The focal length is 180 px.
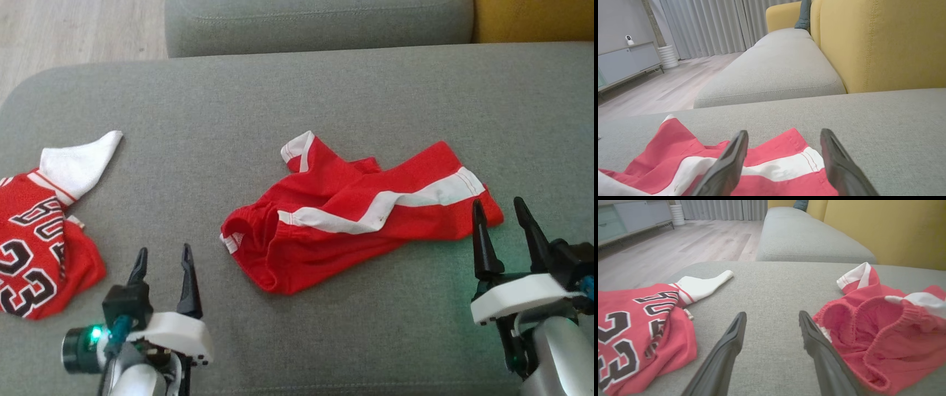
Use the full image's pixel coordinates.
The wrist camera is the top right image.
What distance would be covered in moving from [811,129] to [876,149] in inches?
3.74

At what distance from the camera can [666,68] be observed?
3.321 meters

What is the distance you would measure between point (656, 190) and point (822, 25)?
1372 millimetres

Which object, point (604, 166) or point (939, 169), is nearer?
point (939, 169)

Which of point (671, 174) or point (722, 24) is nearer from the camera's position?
point (671, 174)

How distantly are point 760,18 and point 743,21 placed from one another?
324 mm

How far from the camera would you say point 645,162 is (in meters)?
0.236

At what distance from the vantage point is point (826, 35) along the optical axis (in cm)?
108.9

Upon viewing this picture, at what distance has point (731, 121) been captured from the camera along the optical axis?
14.01 inches

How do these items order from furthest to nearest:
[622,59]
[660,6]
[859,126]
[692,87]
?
[660,6] → [622,59] → [692,87] → [859,126]

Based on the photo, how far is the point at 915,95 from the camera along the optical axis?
1.144 feet

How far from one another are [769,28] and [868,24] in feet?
8.124

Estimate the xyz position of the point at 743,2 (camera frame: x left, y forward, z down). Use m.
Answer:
(0.522, 3.534, -1.740)

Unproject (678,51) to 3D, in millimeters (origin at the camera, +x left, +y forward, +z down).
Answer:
(1952, 3995, -974)

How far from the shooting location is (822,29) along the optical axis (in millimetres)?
1361

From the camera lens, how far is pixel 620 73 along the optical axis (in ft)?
7.526

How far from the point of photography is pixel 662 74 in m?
3.002
